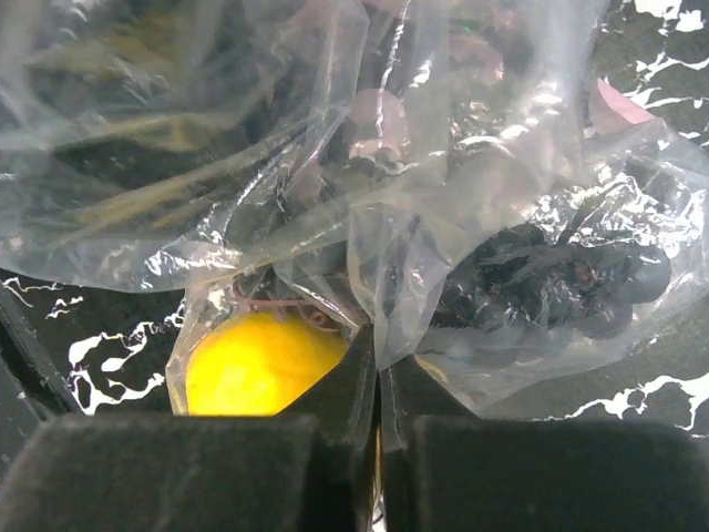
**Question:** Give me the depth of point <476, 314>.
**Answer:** The distance between the lens and point <476, 314> is 184 mm.

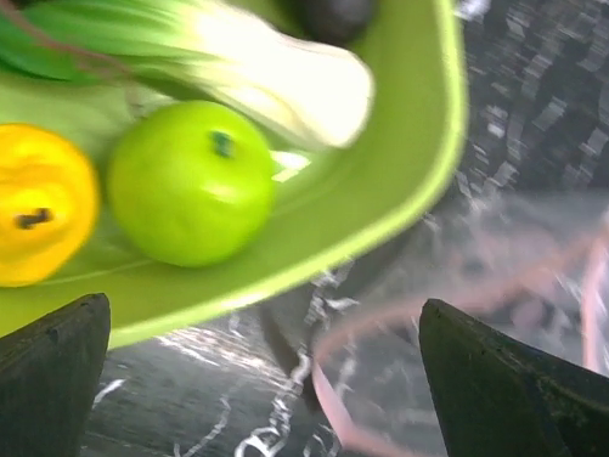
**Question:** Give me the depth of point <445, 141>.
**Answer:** The distance between the lens and point <445, 141> is 266 mm.

